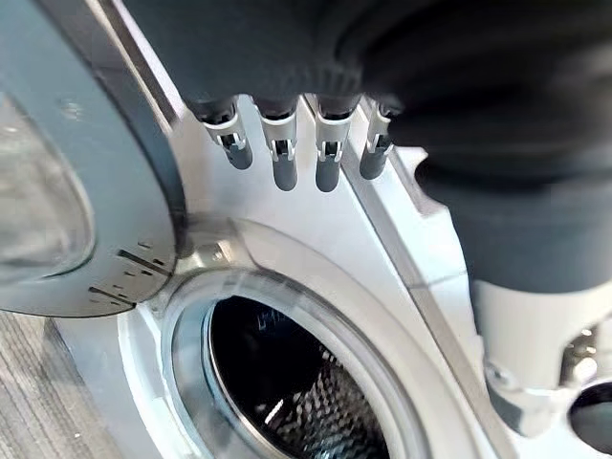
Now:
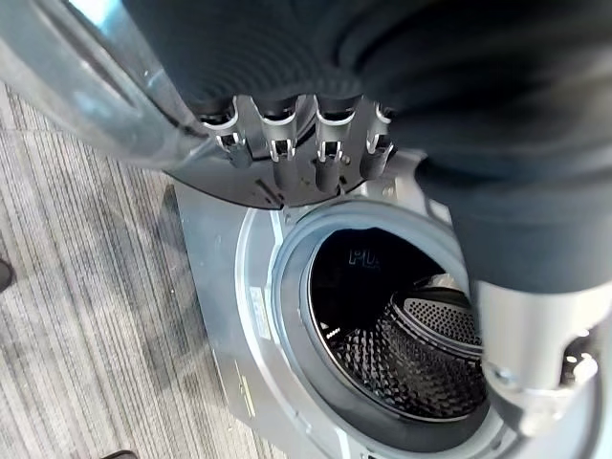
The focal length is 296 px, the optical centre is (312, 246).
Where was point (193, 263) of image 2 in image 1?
[94, 392]
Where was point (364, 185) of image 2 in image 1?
[196, 257]
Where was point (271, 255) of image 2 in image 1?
[157, 356]
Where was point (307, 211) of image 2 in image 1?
[168, 298]
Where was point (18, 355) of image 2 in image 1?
out of view
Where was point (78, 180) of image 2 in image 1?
out of view
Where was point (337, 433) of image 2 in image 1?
out of view
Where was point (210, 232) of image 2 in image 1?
[99, 352]
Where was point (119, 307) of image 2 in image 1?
out of view
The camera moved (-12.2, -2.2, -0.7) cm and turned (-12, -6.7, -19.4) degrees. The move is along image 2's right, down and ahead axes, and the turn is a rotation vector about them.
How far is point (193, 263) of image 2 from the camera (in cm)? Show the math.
In image 1: (94, 392)
Lens distortion: small
Corrected for the turn = (94, 392) rotated by (12, 6.7, 19.4) degrees = (131, 251)
Parallax in x = 131 - 193 = -62 px
Pixels from centre = 131 - 312 = -181 px
Depth = (focal length * move right - pixels from centre * move ahead) / parallax = (296 * (-12.2) - (-181) * (-0.7)) / (-62) = (-3611.2 - 126.7) / (-62) = -3737.9 / (-62) = 60.3 cm
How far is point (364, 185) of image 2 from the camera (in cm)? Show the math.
In image 1: (196, 257)
Lens distortion: small
Corrected for the turn = (196, 257) rotated by (12, 6.7, 19.4) degrees = (245, 163)
Parallax in x = 245 - 364 = -119 px
Pixels from centre = 245 - 312 = -67 px
Depth = (focal length * move right - pixels from centre * move ahead) / parallax = (296 * (-12.2) - (-67) * (-0.7)) / (-119) = (-3611.2 - 46.9) / (-119) = -3658.1 / (-119) = 30.7 cm
